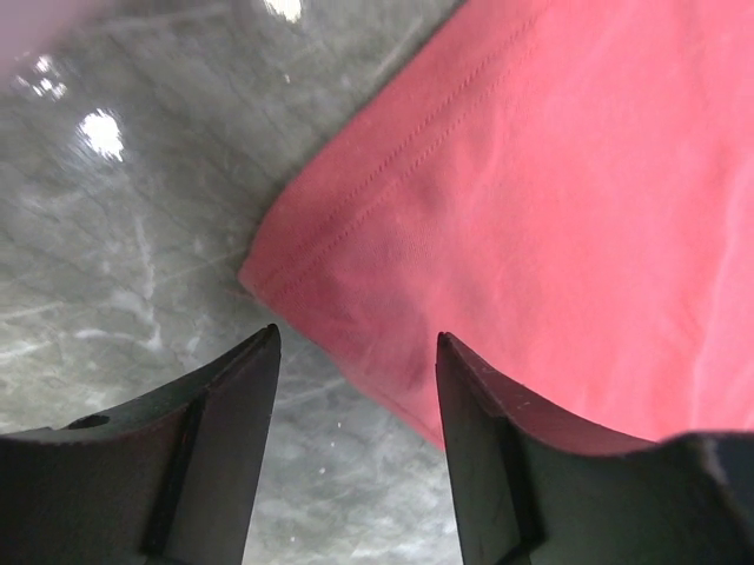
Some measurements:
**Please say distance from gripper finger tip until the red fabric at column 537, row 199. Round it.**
My estimate: 3 in.

